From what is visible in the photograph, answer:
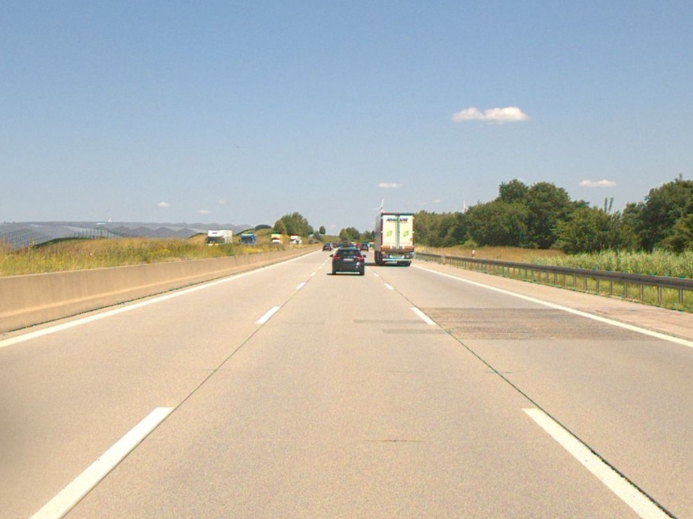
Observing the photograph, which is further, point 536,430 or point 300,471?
point 536,430

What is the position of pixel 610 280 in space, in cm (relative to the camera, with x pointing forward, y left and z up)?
(4399, -1064, -81)

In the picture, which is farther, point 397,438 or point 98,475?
point 397,438

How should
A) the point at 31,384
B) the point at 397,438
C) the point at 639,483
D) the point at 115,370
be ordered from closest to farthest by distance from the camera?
1. the point at 639,483
2. the point at 397,438
3. the point at 31,384
4. the point at 115,370

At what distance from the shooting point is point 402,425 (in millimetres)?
9439

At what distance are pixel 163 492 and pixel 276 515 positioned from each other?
894 millimetres

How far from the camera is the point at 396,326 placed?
2117 centimetres

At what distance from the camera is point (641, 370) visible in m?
13.9

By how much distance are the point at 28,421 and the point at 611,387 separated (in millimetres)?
6296

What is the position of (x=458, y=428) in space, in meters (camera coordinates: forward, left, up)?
(9.34, -0.95, -1.37)

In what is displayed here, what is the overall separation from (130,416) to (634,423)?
4.48 m

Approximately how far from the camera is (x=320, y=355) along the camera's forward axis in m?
15.5

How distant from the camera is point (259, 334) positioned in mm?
18949

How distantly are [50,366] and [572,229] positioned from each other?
68.2 metres

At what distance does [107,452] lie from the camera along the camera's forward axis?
8178 millimetres

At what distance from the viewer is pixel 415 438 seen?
29.1 feet

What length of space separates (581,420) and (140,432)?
3874 millimetres

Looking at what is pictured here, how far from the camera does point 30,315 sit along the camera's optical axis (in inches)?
812

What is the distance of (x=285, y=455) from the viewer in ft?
26.5

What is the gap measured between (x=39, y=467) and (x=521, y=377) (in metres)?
6.87

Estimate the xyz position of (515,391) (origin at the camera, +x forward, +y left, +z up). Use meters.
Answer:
(11.80, -1.81, -1.36)

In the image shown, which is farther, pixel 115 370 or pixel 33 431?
pixel 115 370

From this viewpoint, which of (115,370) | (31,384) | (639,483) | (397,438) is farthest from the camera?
(115,370)
